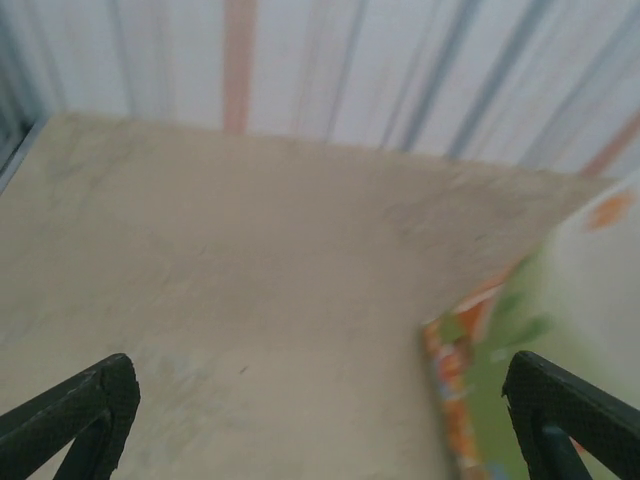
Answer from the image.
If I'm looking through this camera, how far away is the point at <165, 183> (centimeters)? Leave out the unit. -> 48.6
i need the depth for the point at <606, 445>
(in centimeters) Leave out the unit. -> 6.4
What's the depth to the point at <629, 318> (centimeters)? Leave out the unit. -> 18.3
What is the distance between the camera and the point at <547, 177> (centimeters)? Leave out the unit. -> 65.7
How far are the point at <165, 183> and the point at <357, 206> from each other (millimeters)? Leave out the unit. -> 248
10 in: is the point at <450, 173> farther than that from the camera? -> yep
